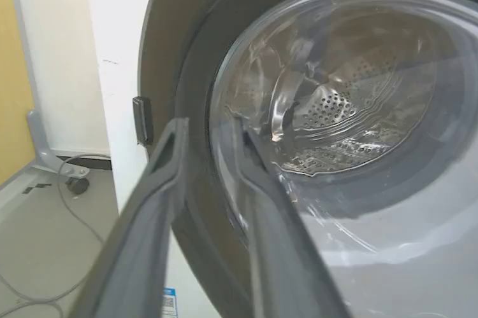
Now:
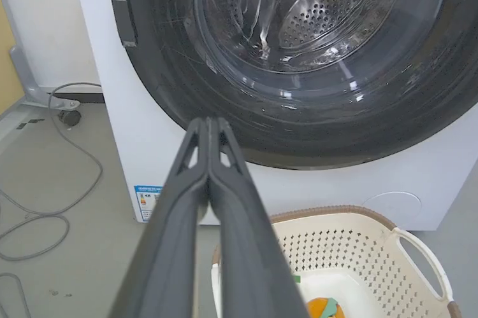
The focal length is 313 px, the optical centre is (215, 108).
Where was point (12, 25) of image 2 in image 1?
[29, 90]
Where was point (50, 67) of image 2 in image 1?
[66, 131]
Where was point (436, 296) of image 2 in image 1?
out of view
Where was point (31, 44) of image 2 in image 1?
[45, 109]
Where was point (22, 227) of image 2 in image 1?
[13, 313]
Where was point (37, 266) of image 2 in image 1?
out of view
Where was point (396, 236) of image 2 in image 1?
out of view
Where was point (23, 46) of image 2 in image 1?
[38, 110]
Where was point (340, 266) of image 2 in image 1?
out of view
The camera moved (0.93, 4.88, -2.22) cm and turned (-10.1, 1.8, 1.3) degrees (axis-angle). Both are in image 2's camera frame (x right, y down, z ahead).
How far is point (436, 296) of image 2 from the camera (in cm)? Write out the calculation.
Same point in image 1: out of view, so can't triangulate
Estimated depth: about 40.0 cm
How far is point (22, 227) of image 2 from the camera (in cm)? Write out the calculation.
Same point in image 1: (13, 313)
Lens distortion: too large to triangulate
Estimated depth: about 71.3 cm
